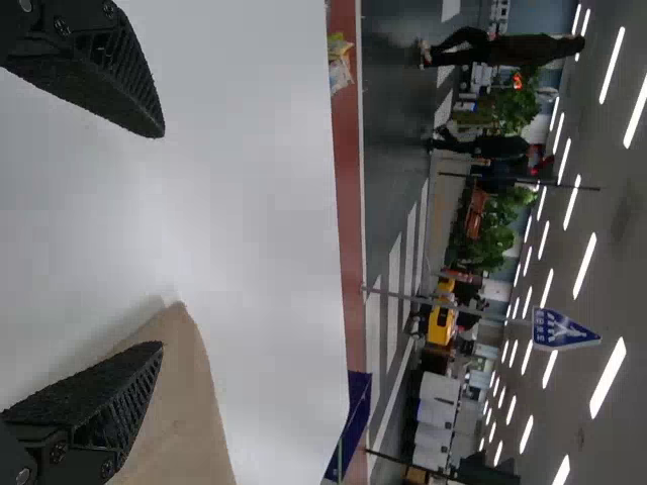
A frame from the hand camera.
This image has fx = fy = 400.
The spot at (x=459, y=265) appears at a camera distance of 35 ft.
Seen from the camera, the spot at (x=386, y=26) lies at a depth of 11 ft.
The towel @ (x=187, y=405) lies at a distance from the spot at (x=386, y=26) of about 12 ft.
The image puts the spot at (x=440, y=393) at a depth of 27 ft.
The camera sees the spot at (x=439, y=195) at a depth of 25 ft.
The distance from the spot at (x=439, y=195) to the spot at (x=565, y=344) is 16 ft.
The spot at (x=638, y=293) appears at a camera distance of 14 ft.
From where the picture was taken, the spot at (x=565, y=344) is about 10 ft away.
